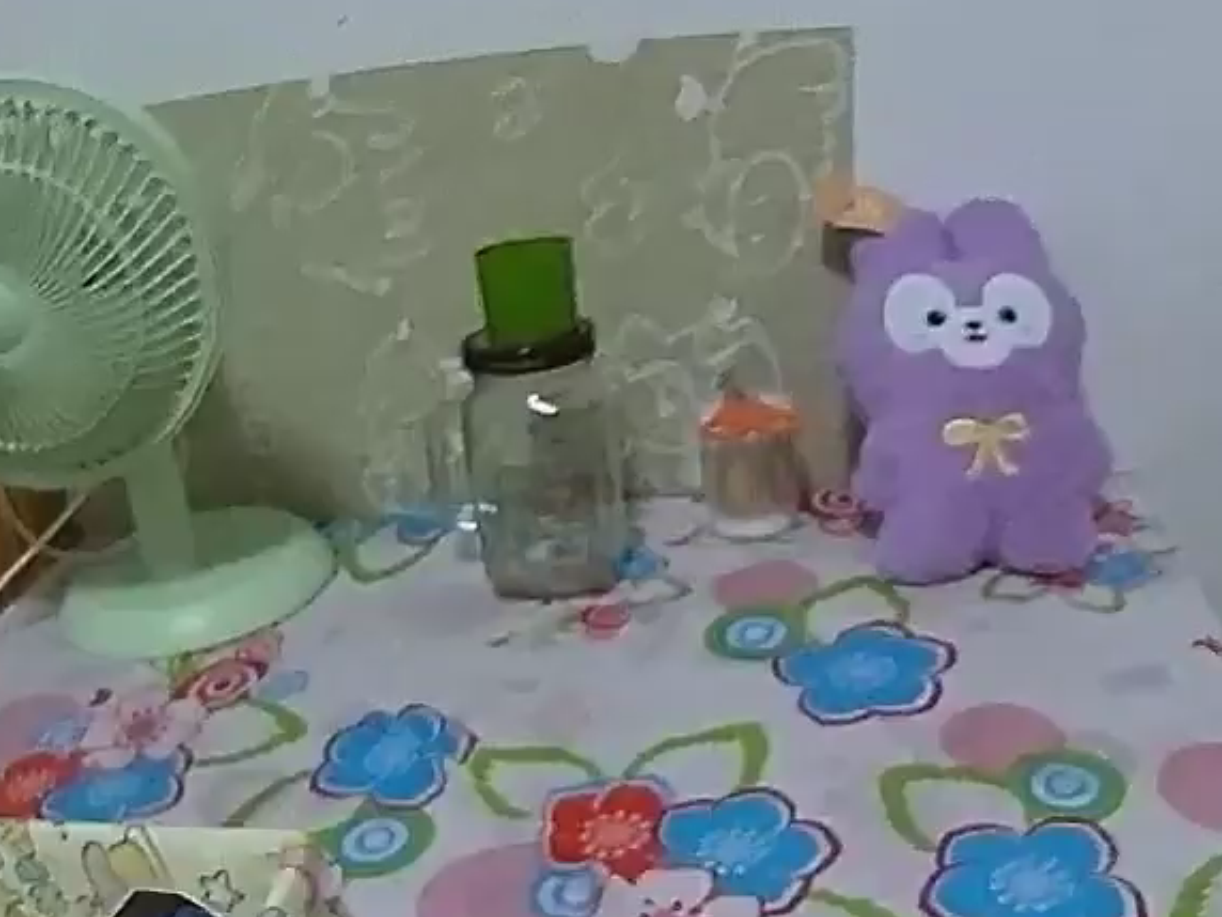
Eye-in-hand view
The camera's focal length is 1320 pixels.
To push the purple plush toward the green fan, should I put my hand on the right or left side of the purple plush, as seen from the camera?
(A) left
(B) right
B
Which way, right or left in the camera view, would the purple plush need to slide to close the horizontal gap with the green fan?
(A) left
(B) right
A
